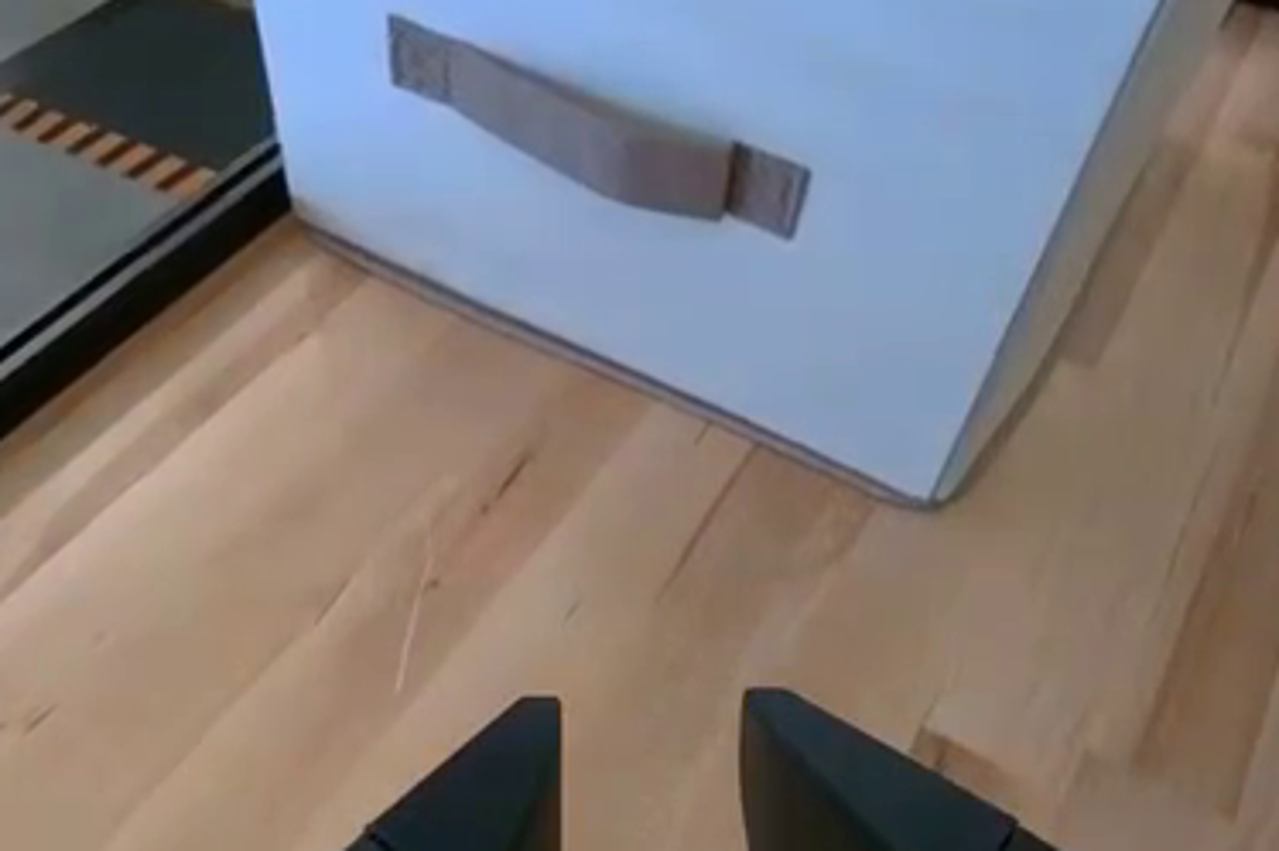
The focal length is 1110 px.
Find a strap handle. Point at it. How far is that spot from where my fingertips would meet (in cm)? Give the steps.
Where the fingertips would meet: pixel (641, 745), depth ≈ 11.0 cm
Strap handle: pixel (596, 124), depth ≈ 32.7 cm
Ahead = object depth - fingertip depth = 32.7 - 11.0 = 21.7 cm
Right of the fingertips ≈ 0.7 cm
Down from the fingertips ≈ -14.5 cm
Straight-line distance = sqrt(ahead^2 + right^2 + down^2) = sqrt(21.7^2 + 0.7^2 + (-14.5)^2) = 26.1 cm
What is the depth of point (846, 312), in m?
0.34
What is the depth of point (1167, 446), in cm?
41.1
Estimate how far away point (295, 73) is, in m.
0.39
